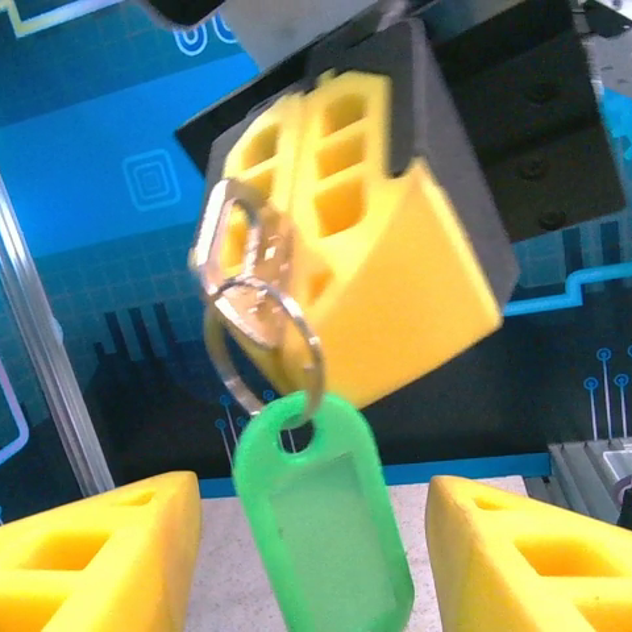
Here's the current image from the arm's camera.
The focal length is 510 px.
(1) Quick one: lateral offset from the jaws to the green tag, in inches? Reply in plain English.
Solution: It's 0.1 inches to the right.
(2) What depth would a depth sensor at the camera report for the green tag, in inches? Reply in plain English.
Solution: About 3.1 inches.
